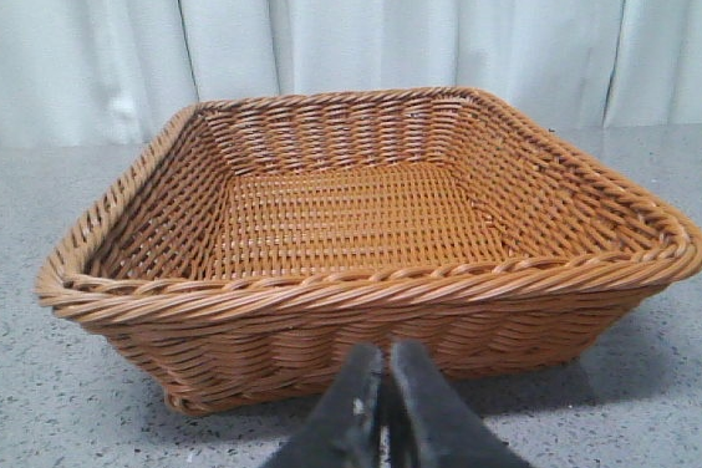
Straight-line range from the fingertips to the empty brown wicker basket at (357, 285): eight centimetres.
